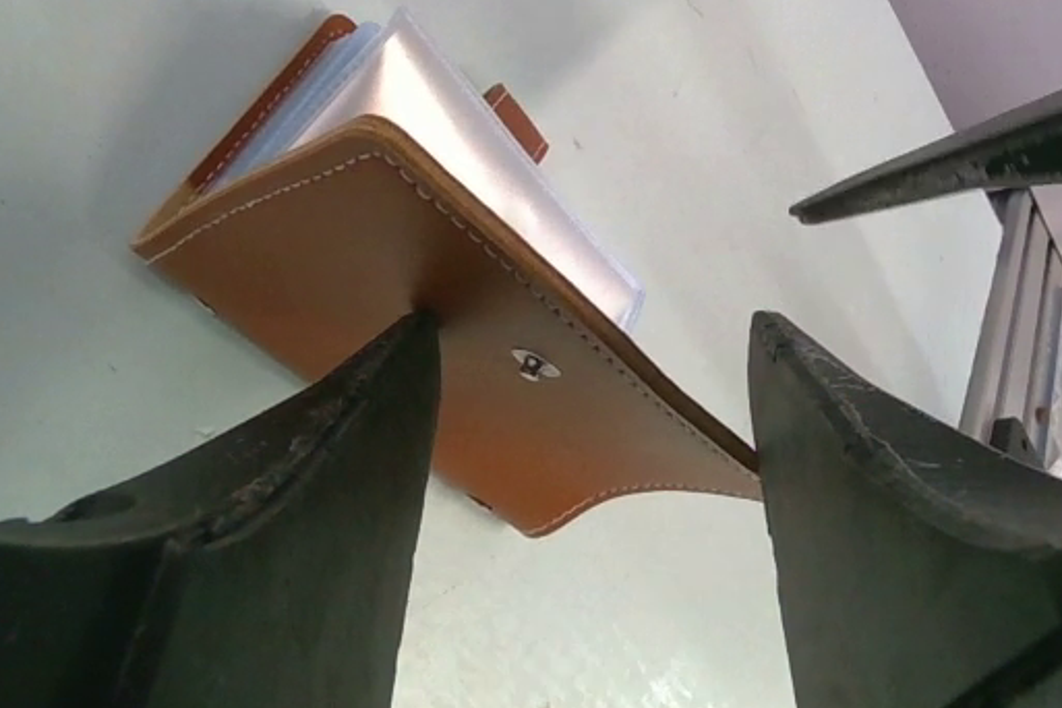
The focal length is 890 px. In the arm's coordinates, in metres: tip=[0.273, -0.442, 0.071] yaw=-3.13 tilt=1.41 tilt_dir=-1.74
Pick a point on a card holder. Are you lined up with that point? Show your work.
Card holder: pixel (336, 241)
Going straight down, the gripper lands at: (374, 398)
Offset right in the picture ≈ -0.041 m
Offset up in the picture ≈ 0.006 m
Picture right, in the arm's axes = (cos(yaw), sin(yaw)) = (cos(-3.13), sin(-3.13)) = (-1.000, -0.012)
Picture up, in the arm's axes = (-sin(yaw), cos(yaw)) = (0.012, -1.000)
Move = offset right × picture right + offset up × picture up = -0.041 × (-1.000, -0.012) + 0.006 × (0.012, -1.000) = (0.041, -0.006) m
New position = tip + move = (0.273, -0.442) + (0.041, -0.006) = (0.314, -0.448) m
Length of the move = √(0.041² + (-0.006)²) = 0.041 m
Lined up (within 0.02 m)? 0.041 ≥ 0.02, so no
